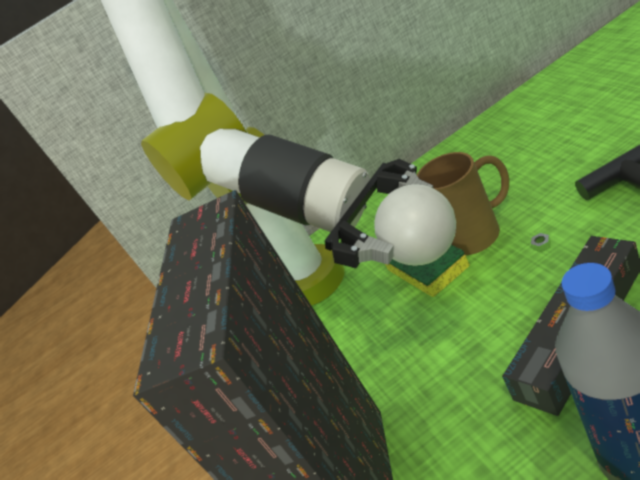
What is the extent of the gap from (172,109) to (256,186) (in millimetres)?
114

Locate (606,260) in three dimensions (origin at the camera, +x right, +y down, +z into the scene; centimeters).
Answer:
(28.0, 2.0, 64.5)

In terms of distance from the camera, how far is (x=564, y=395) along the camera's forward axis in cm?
58.7

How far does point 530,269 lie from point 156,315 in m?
0.459

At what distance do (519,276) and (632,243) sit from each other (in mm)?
128

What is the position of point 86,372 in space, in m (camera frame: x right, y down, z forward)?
(-0.966, 0.548, 2.724)

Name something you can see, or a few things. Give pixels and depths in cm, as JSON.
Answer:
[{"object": "box", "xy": [251, 361], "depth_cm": 40.3}, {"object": "ball", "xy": [416, 224], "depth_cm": 51.1}]

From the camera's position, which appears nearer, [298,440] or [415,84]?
[298,440]

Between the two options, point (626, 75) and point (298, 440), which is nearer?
point (298, 440)

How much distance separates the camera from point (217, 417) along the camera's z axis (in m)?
0.392

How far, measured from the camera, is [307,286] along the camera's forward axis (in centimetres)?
84.2

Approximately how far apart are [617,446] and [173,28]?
516 mm

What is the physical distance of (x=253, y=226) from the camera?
1.717ft

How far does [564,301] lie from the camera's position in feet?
2.066

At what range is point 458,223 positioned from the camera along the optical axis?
0.771 metres

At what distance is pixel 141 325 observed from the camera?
9.214 feet

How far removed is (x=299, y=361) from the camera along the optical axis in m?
0.492

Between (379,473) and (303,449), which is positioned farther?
(379,473)
